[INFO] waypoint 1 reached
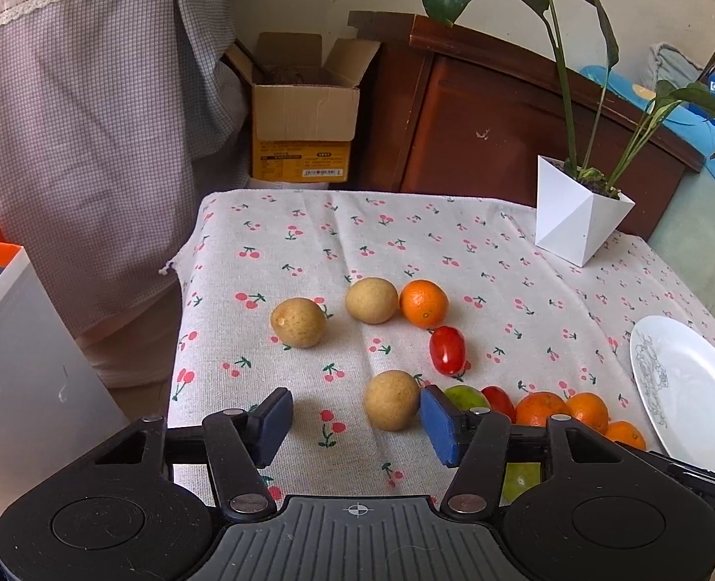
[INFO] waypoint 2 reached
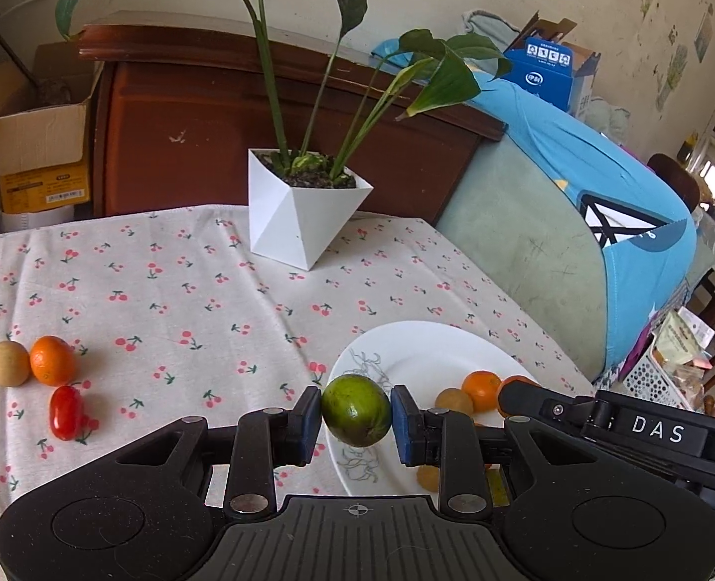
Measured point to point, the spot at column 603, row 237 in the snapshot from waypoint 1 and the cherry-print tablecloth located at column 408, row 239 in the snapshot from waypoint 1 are 21.0 cm apart.
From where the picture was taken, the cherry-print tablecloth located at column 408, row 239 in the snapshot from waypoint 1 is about 30.3 cm away.
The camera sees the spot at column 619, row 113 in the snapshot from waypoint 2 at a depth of 97.2 cm.
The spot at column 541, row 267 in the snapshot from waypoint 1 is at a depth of 31.8 cm.
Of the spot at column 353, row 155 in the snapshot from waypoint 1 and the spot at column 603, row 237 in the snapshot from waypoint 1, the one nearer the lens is the spot at column 603, row 237 in the snapshot from waypoint 1.
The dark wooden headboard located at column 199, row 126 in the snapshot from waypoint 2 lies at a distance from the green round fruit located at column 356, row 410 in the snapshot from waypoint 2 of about 27.3 cm.
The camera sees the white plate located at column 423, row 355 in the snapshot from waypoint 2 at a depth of 28.8 cm.
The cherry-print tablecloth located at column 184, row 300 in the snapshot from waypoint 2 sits 25.3 cm from the camera.
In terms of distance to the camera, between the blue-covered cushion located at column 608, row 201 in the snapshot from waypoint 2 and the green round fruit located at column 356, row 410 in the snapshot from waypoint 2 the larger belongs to the blue-covered cushion.
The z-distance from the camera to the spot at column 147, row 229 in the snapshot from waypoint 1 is 36.2 cm.
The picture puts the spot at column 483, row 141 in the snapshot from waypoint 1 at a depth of 33.5 cm.
